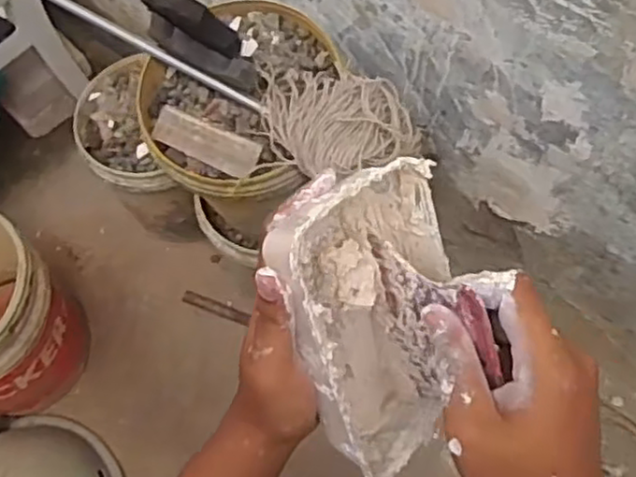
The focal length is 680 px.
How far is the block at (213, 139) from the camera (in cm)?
96.3
